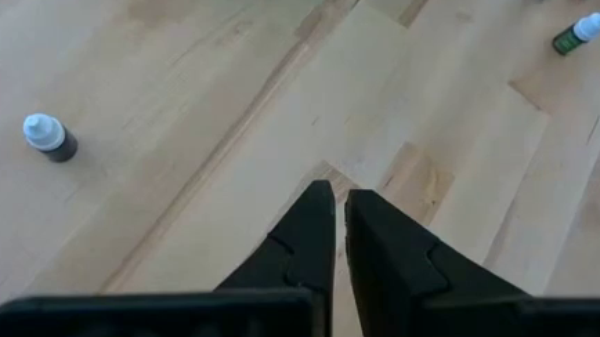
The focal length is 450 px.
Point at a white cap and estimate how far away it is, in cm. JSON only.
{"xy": [43, 129], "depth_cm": 23.0}
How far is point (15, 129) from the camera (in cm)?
26.6
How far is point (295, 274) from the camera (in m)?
0.063
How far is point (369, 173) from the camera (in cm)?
30.1
